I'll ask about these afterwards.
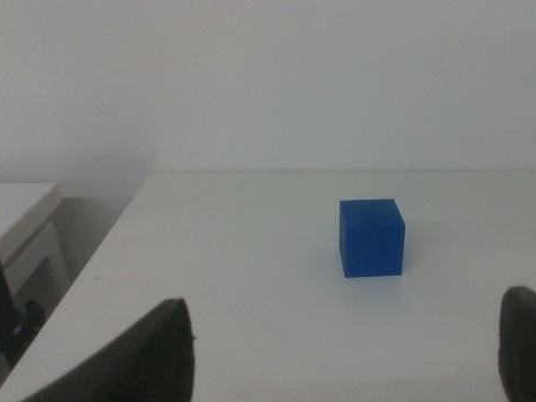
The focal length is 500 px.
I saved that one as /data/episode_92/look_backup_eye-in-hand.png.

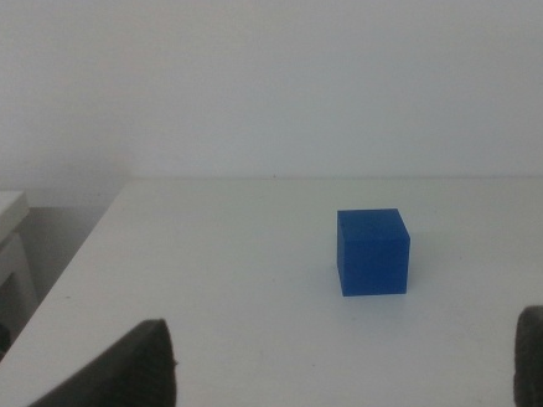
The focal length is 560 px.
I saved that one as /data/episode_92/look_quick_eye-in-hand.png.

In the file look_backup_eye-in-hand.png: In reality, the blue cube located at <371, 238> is 54 mm wide.
